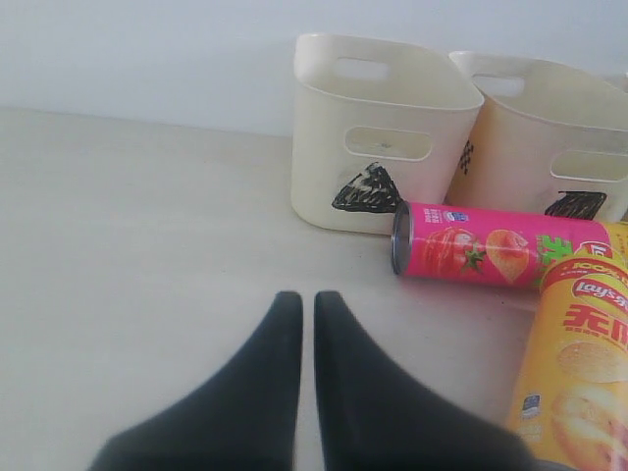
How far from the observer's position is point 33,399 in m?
0.301

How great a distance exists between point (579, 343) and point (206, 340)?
245 mm

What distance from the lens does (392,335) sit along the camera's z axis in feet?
1.228

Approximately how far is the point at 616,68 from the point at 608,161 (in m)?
0.288

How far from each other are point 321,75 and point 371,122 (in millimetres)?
245

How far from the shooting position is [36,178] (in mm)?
514

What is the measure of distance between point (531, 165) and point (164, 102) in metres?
0.469

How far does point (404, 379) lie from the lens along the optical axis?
7.4cm

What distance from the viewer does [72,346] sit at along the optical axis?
0.337 meters

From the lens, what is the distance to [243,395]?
6.9cm

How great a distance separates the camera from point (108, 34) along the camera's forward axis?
60.9 centimetres

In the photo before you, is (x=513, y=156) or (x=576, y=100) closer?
(x=513, y=156)

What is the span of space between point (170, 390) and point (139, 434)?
0.283 m

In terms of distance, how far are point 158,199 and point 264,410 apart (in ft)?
1.544

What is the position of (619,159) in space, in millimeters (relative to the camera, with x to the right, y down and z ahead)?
(276, -48, 439)

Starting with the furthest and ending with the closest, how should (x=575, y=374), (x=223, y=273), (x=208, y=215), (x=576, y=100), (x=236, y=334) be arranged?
(x=576, y=100), (x=208, y=215), (x=223, y=273), (x=236, y=334), (x=575, y=374)

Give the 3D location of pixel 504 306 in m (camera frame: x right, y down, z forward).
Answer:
(0.165, 0.080, 0.416)

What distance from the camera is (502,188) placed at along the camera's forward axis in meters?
0.469

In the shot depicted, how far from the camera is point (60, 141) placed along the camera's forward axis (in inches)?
23.28

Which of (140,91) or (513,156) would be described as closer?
(513,156)

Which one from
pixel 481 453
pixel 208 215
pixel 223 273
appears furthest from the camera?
pixel 208 215

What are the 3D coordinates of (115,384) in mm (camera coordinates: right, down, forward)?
(-128, 111, 316)

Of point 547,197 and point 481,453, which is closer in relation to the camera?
point 481,453
